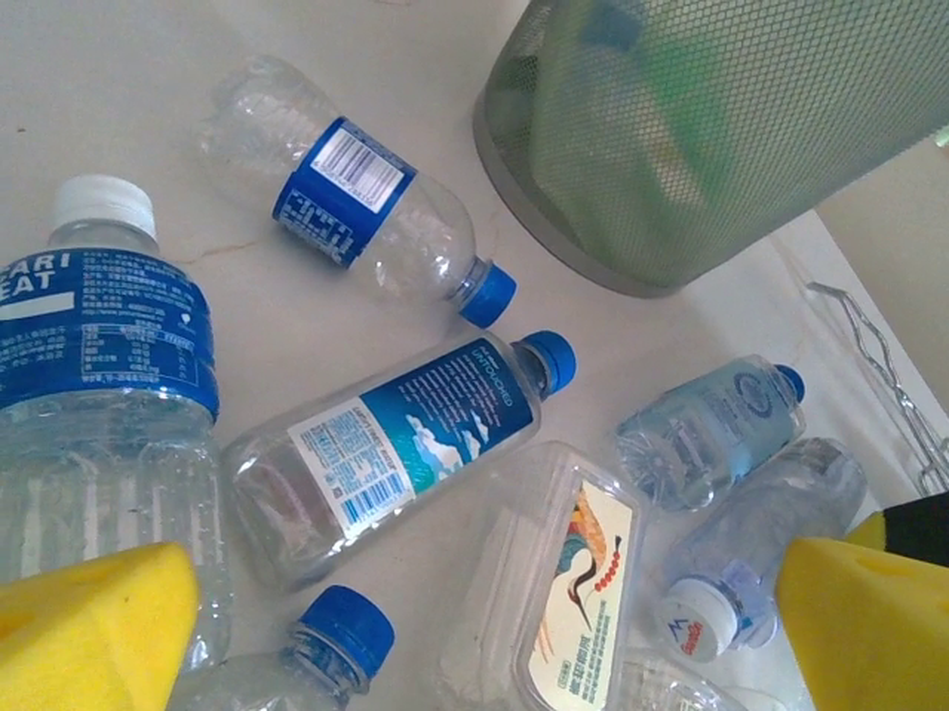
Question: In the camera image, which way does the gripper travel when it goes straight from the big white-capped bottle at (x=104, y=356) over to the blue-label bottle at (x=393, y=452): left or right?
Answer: Right

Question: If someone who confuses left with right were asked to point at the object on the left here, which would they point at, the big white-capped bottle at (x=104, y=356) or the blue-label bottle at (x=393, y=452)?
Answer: The blue-label bottle

